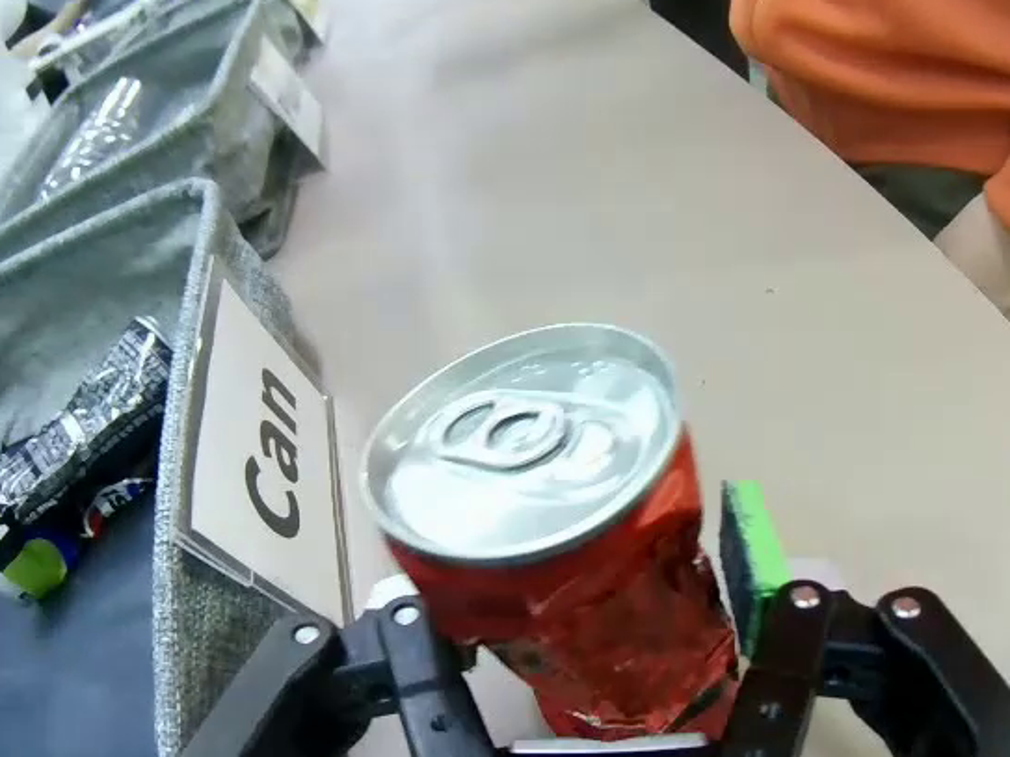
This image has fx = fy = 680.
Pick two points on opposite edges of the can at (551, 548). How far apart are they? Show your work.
True size ≈ 4.9 cm
Opposite edges: (413, 579), (700, 516)
Apparent size = √((700 − 413)² + (579 − 516)²) = 294 px
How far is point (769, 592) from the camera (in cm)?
10.6
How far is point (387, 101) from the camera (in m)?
0.50
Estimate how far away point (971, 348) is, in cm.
25.0
